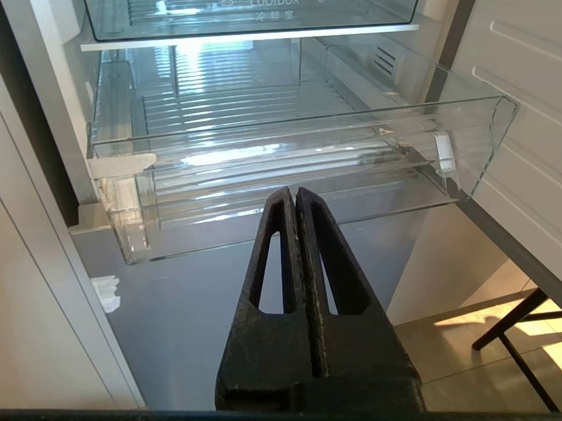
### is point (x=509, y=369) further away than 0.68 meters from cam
Yep.

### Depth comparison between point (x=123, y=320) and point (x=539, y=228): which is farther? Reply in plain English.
Of point (x=123, y=320) and point (x=539, y=228), the camera is farther from point (x=123, y=320).

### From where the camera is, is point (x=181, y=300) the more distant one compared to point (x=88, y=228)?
Yep.

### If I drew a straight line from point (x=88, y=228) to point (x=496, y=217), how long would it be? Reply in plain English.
The segment joining point (x=88, y=228) and point (x=496, y=217) has a length of 0.531 meters.

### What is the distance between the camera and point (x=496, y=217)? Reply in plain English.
The camera is separated from point (x=496, y=217) by 0.486 meters.

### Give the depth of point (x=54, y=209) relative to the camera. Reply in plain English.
The distance between the camera and point (x=54, y=209) comes out to 0.550 meters.

